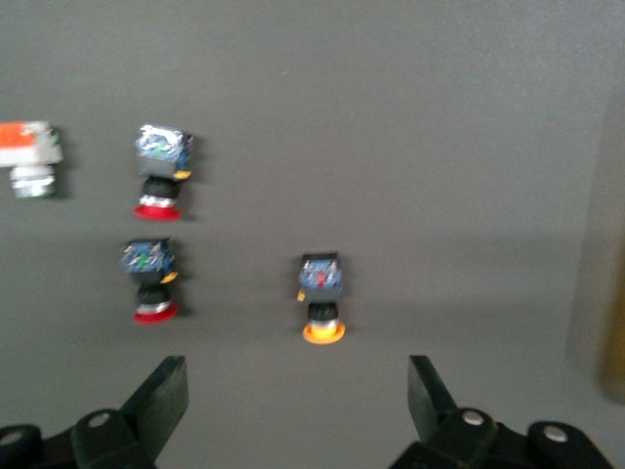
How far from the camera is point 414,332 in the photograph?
377mm

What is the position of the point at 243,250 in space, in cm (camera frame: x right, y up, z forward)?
(-6.8, -1.4, 35.9)

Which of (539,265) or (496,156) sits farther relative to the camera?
(539,265)

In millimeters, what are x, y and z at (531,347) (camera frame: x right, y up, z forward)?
(219, -112, 378)

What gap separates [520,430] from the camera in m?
0.40

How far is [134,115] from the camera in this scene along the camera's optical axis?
0.33 m

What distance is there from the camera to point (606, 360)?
38.0cm

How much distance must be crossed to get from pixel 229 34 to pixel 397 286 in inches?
10.60

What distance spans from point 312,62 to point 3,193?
30.9 centimetres

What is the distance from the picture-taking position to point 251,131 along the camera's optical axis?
33.2 centimetres

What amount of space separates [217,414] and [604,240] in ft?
1.39

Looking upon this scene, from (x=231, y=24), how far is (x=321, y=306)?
10.00 inches

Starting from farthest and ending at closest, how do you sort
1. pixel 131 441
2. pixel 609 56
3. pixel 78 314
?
pixel 78 314, pixel 609 56, pixel 131 441

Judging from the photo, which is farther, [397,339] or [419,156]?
[397,339]

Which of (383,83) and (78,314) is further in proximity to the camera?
(78,314)

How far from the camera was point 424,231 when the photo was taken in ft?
1.15

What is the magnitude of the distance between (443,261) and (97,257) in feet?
1.09

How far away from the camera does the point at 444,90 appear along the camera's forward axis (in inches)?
12.60

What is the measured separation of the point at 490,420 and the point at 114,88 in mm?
361

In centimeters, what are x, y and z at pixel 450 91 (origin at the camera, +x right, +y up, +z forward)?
(11.5, 12.3, 32.0)

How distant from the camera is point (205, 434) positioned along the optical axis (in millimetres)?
411

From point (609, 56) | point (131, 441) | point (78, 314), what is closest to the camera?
point (131, 441)

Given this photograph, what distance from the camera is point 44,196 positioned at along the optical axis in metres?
0.35
